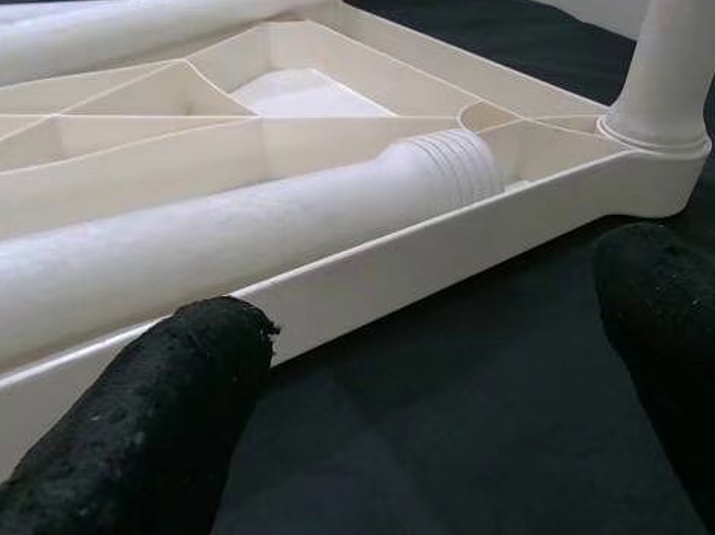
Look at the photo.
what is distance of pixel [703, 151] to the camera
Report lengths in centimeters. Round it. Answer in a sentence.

It's about 27 cm away.

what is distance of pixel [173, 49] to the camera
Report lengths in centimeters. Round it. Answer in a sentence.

It's about 40 cm away.

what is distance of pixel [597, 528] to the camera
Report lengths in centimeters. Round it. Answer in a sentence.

It's about 16 cm away.

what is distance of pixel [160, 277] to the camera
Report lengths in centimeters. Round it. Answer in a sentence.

It's about 19 cm away.

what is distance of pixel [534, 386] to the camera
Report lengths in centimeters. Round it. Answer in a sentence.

It's about 20 cm away.

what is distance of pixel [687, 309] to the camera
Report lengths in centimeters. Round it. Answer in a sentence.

It's about 7 cm away.

